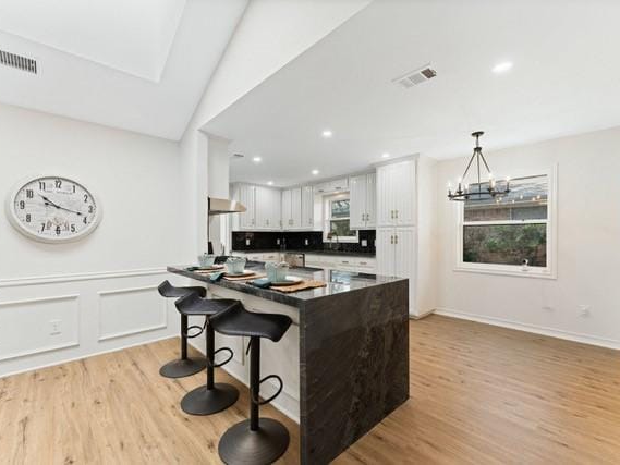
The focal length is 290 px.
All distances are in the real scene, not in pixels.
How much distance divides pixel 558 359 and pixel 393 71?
10.7 ft

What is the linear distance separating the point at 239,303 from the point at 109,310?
87.4 inches

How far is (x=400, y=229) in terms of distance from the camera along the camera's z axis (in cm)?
445

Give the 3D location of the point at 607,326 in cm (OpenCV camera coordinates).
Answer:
(341, 107, 324)

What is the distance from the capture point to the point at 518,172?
12.8ft

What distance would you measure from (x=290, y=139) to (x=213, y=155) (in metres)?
0.97

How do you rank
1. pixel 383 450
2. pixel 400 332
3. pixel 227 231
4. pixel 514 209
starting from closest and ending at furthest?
pixel 383 450
pixel 400 332
pixel 514 209
pixel 227 231

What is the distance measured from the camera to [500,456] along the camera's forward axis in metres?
1.67

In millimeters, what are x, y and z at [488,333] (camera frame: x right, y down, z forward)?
(2340, 1326, 3727)

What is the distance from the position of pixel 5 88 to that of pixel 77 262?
1705 mm

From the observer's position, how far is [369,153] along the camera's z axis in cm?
413

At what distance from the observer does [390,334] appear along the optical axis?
211cm

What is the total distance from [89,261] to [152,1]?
2.65 meters

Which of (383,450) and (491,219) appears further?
(491,219)

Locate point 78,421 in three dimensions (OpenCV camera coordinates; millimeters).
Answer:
(-1606, 1321, 2037)

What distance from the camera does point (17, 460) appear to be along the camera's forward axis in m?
1.71

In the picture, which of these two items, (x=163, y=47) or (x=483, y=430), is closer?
(x=483, y=430)

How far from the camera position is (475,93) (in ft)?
7.85

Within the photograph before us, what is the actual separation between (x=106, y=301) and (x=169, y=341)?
2.80ft

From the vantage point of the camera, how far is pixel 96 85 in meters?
2.81

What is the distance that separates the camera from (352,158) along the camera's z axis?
4.39m

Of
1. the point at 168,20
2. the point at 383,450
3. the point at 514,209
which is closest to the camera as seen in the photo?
the point at 383,450

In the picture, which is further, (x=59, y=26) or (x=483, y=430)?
(x=59, y=26)
